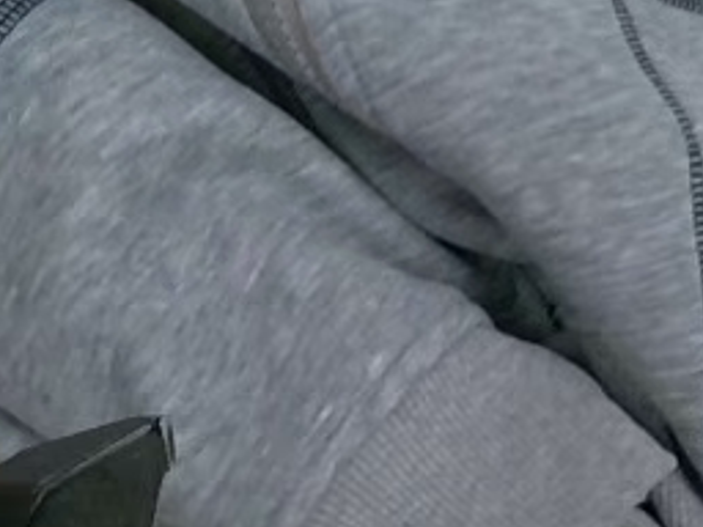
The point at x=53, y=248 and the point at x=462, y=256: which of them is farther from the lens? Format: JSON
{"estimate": "point at x=462, y=256"}
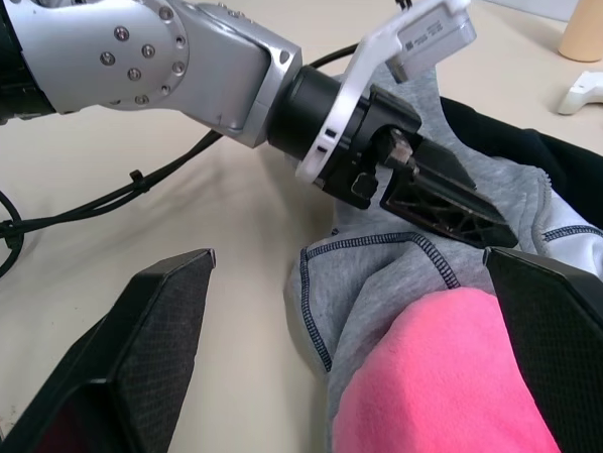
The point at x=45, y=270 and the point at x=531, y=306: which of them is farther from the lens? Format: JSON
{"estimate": "point at x=45, y=270"}
